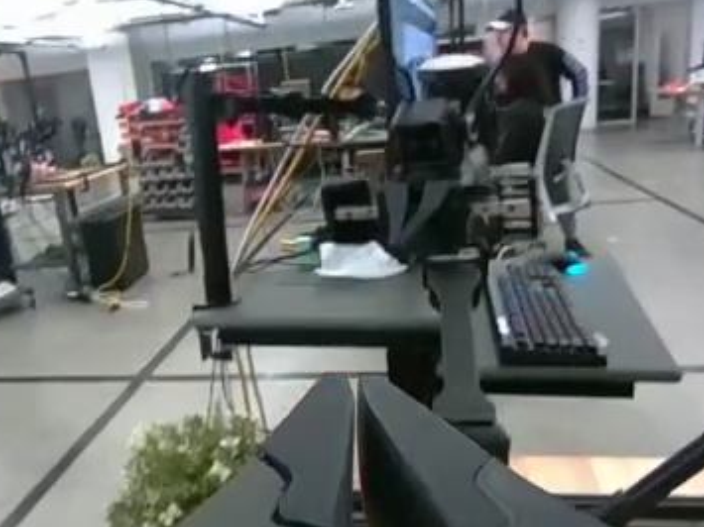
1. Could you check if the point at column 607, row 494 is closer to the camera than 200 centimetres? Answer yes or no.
yes
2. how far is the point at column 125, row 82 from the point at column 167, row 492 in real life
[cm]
approx. 493.1 centimetres
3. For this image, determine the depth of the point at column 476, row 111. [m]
approx. 0.588 metres
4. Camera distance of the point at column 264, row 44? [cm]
approx. 491.8 centimetres
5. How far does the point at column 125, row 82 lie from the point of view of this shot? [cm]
approx. 492.7 centimetres
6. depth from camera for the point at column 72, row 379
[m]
approx. 3.148 metres
